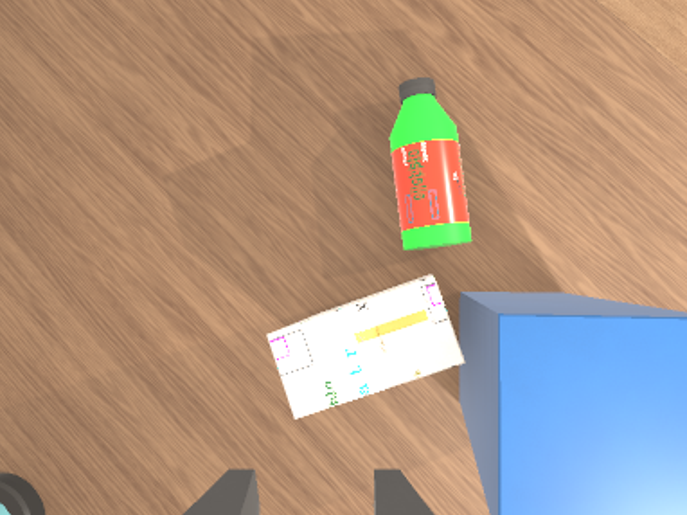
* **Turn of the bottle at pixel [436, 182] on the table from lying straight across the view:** 83 degrees
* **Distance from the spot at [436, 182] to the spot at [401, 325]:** 5.8 inches
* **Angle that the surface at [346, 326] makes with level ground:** 0 degrees
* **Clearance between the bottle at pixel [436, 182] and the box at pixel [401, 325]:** 0.9 inches
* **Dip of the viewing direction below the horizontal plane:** 81 degrees
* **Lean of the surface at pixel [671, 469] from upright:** 90 degrees
